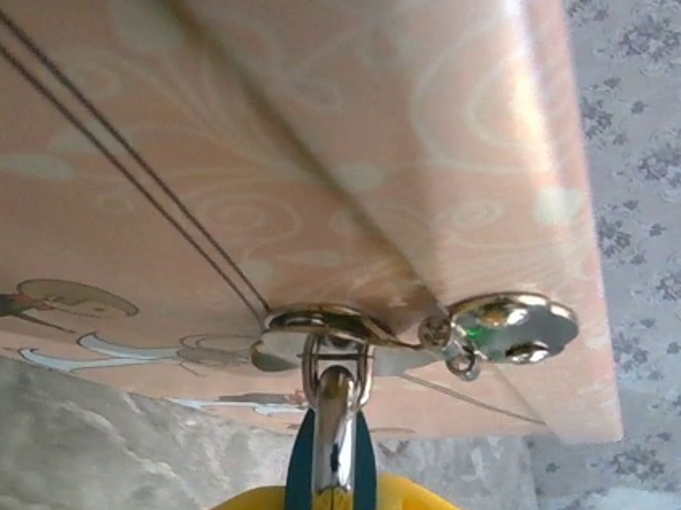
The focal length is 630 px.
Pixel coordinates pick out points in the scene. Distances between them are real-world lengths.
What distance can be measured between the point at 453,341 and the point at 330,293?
1.8 centimetres

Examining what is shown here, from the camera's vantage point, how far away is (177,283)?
66mm

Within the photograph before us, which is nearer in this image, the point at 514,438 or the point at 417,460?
the point at 417,460

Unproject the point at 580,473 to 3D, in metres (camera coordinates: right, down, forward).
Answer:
(0.251, 0.229, 0.656)

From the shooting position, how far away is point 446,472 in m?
0.324

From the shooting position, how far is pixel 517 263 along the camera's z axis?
60mm

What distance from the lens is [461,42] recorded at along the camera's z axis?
0.036 metres

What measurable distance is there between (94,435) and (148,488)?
0.018 meters

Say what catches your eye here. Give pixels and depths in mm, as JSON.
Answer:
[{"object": "pink tin", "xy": [277, 94], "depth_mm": 39}, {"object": "hasp", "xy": [324, 333], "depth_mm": 75}]

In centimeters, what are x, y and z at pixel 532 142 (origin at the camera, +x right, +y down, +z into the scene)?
(1.3, -0.8, 4.4)

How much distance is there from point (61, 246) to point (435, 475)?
279 mm

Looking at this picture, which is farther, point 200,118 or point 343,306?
point 343,306

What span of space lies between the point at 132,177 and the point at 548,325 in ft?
0.154

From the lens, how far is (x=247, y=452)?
0.154 meters

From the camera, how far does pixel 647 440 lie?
631 millimetres

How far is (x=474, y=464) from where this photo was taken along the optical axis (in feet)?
1.271

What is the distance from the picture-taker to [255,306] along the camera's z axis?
0.237 feet

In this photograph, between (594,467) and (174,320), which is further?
(594,467)
